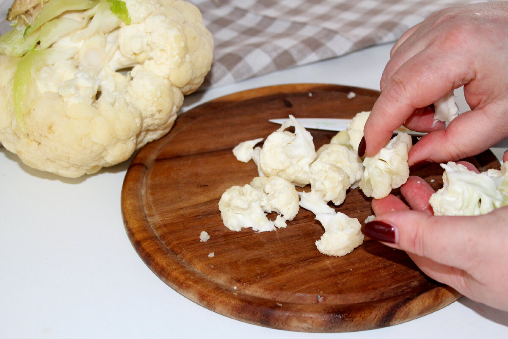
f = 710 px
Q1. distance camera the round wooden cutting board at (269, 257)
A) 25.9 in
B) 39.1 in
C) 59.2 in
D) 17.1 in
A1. D) 17.1 in

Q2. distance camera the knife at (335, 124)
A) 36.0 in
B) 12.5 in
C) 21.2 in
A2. C) 21.2 in

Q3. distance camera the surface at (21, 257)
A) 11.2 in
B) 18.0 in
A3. B) 18.0 in

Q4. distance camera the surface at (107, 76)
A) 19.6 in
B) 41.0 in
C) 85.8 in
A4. A) 19.6 in

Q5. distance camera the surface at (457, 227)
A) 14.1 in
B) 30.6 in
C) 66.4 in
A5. A) 14.1 in

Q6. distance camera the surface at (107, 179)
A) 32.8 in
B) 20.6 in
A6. B) 20.6 in

